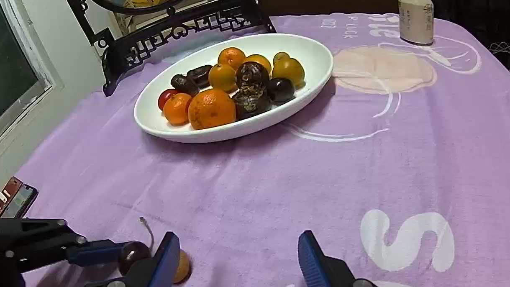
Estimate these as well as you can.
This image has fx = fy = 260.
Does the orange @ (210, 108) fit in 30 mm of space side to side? no
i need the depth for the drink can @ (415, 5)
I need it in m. approximately 0.275 m
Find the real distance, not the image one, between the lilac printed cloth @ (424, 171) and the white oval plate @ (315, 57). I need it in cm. approximately 20.3 cm
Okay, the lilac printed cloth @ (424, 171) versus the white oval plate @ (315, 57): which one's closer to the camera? the lilac printed cloth
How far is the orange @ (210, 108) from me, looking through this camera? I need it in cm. approximately 22.7 cm
